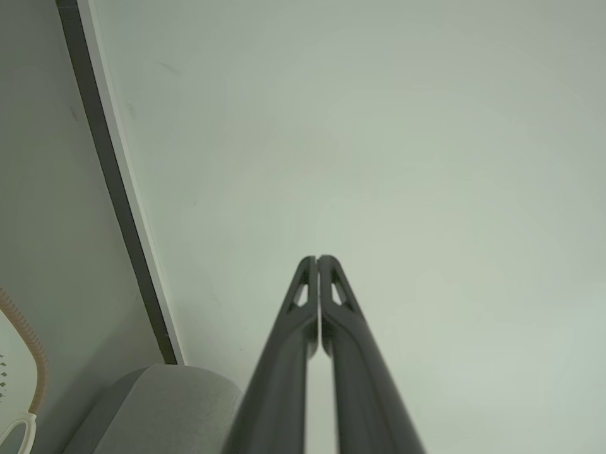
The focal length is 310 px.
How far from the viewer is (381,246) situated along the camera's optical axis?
74.1 cm

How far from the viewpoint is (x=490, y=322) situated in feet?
2.672

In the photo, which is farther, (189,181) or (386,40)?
(189,181)

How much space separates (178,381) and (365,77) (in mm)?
748

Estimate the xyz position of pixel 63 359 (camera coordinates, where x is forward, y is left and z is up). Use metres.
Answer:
(0.590, 0.475, -0.262)

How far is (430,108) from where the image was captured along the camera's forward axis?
601 mm

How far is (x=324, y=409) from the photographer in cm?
100.1

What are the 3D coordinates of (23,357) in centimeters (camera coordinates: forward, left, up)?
(37.9, 35.9, -16.7)

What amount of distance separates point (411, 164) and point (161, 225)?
59.9cm

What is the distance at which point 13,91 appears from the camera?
0.493 m

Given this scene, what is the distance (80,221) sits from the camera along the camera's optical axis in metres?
0.640

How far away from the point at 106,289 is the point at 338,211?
1.877ft

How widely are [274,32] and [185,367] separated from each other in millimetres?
744

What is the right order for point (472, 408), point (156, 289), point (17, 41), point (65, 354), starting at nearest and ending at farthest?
point (17, 41) → point (65, 354) → point (156, 289) → point (472, 408)

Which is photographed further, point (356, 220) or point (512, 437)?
point (512, 437)

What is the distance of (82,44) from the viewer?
0.584 metres

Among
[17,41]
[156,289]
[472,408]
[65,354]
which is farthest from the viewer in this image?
[472,408]

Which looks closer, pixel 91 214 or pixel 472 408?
pixel 91 214

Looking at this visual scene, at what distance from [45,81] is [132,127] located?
15.7 centimetres

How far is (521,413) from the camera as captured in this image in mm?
976

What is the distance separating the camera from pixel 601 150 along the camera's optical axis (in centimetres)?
59.6

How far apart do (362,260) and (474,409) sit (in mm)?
726

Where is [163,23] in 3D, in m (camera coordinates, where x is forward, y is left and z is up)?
(0.569, 0.253, 0.372)
